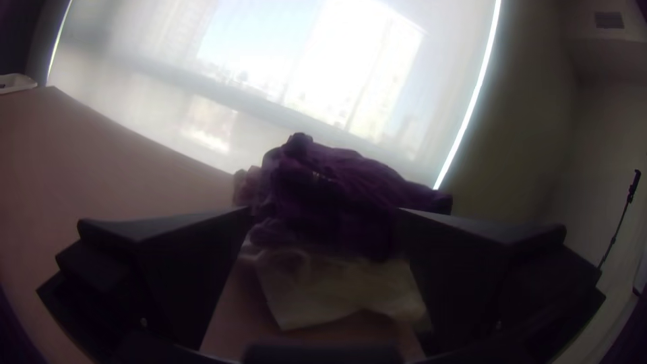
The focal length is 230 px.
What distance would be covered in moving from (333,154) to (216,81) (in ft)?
1.515

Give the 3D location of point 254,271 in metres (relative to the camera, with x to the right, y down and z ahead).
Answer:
(-0.095, 0.160, 0.276)

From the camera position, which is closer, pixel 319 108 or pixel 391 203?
pixel 391 203

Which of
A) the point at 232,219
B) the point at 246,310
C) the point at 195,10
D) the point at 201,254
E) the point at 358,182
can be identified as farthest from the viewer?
the point at 195,10

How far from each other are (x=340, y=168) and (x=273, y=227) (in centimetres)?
14.2

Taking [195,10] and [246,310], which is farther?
[195,10]

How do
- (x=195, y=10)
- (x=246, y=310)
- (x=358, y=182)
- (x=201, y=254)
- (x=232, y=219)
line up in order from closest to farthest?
(x=201, y=254) → (x=232, y=219) → (x=246, y=310) → (x=358, y=182) → (x=195, y=10)

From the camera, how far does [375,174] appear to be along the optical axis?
0.356 meters

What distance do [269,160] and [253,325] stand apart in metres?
0.225

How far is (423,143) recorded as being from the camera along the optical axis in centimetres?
73.7

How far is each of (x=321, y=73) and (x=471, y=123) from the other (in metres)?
0.566

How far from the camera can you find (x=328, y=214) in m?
0.277

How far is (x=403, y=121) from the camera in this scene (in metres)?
0.709

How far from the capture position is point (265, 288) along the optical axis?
23.0 centimetres

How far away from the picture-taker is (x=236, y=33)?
22.89 inches

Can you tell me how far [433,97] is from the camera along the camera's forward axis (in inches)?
27.53

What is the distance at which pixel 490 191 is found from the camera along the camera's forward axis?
608 millimetres

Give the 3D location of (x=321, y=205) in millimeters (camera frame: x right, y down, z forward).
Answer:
(-3, 63, 279)

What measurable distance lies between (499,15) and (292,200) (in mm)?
1050

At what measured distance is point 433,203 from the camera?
0.341 meters

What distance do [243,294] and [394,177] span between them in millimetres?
288

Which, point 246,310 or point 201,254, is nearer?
point 201,254

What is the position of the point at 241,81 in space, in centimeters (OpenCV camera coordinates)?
(-23.9, -21.1, 61.9)
